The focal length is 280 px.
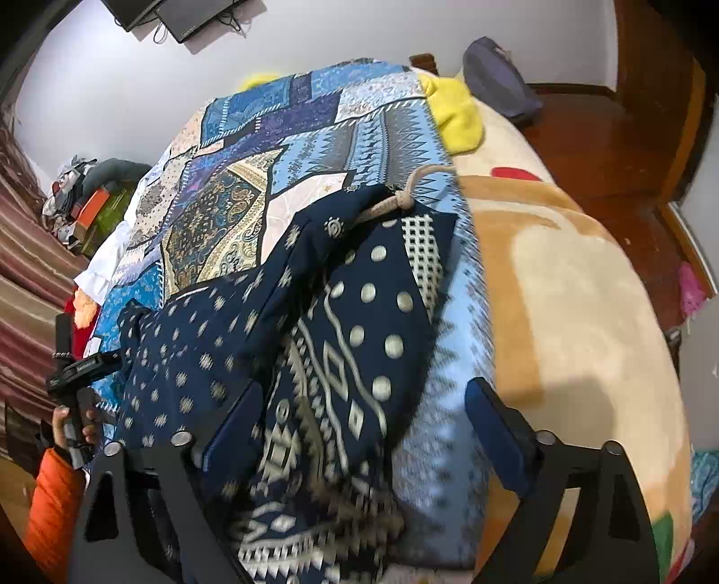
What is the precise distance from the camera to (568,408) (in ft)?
0.311

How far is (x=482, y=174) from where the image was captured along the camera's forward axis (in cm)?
25.1

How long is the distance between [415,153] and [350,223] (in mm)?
140

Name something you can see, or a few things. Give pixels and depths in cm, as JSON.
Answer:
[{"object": "bed", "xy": [562, 292], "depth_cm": 11.7}, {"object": "garment", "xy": [315, 342], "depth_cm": 13.9}]

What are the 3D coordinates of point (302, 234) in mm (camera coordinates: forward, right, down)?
(128, -29, -33)

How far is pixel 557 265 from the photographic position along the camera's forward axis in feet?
0.409

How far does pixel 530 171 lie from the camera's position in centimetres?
25.4

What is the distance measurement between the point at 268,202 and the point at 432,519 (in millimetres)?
283

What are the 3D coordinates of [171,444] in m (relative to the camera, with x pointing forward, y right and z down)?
(0.058, -0.055, 0.041)

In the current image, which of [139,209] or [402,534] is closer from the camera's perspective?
[402,534]

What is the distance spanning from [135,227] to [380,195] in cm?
71.4

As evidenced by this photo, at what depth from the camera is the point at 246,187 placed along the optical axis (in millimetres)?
270

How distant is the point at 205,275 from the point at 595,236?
14.03 inches

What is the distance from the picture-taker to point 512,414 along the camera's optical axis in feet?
0.256

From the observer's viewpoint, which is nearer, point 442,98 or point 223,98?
point 442,98

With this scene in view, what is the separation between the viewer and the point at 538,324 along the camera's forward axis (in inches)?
4.48

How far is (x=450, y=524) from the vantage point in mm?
89

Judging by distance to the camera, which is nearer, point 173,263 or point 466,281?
point 466,281
